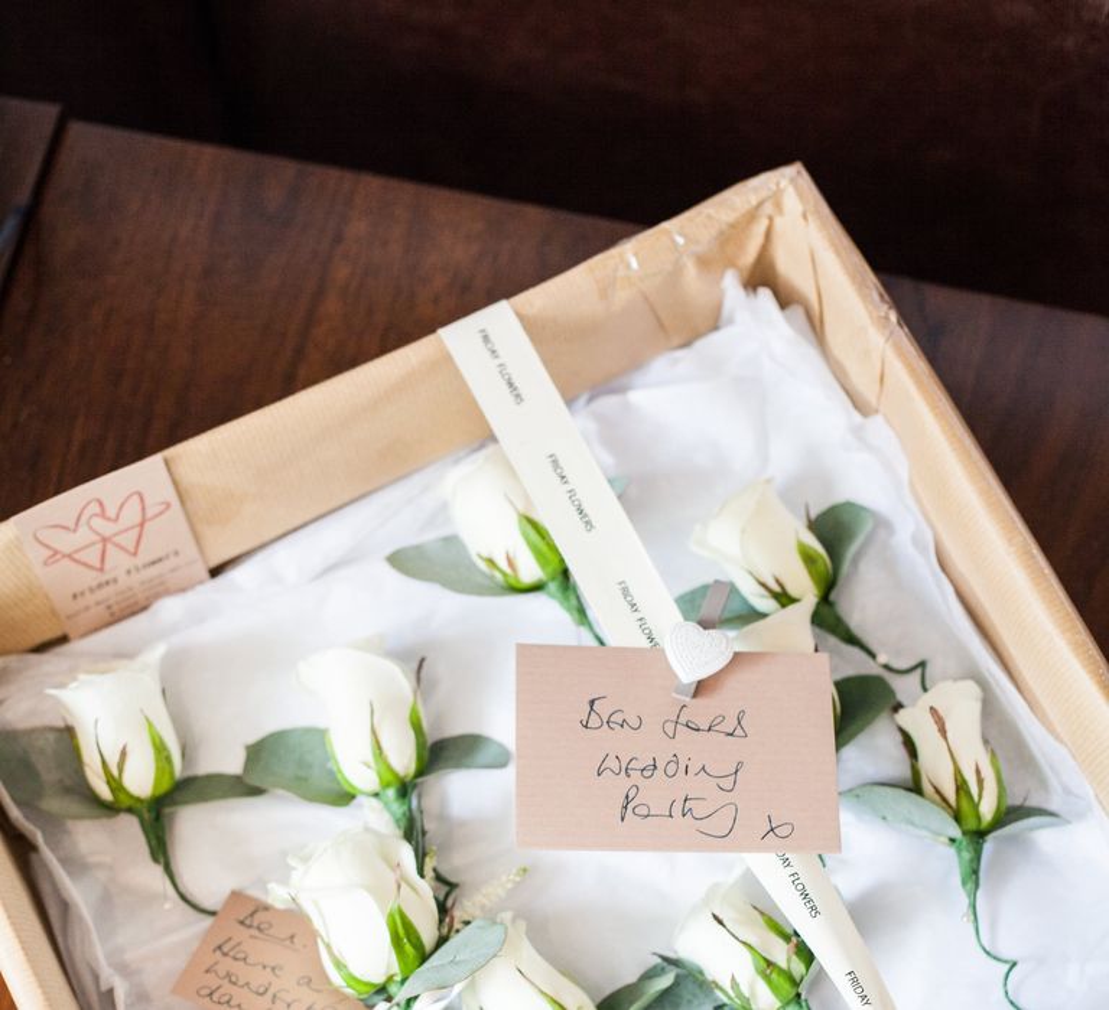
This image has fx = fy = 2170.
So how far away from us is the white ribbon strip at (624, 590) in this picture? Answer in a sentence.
From the viewpoint of this photo, the white ribbon strip at (624, 590) is 63.5 centimetres away.
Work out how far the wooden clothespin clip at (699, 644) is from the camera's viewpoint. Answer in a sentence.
From the lens, the wooden clothespin clip at (699, 644) is about 59.7 centimetres away.
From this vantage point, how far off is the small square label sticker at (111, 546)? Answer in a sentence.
From the lens, the small square label sticker at (111, 546) is about 66.0 centimetres away.
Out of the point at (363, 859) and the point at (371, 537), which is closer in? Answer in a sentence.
Checking the point at (363, 859) against the point at (371, 537), the one with less depth is the point at (363, 859).
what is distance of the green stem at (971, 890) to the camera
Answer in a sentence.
The depth of the green stem at (971, 890) is 63.6 centimetres.
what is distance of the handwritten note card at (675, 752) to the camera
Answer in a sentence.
The handwritten note card at (675, 752) lies at roughly 60.3 centimetres from the camera.
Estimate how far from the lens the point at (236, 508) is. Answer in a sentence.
Relative to the camera, the point at (236, 508) sits at a depth of 67.2 centimetres.
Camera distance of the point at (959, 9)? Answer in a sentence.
The distance between the camera and the point at (959, 9) comes out to 75.7 centimetres.
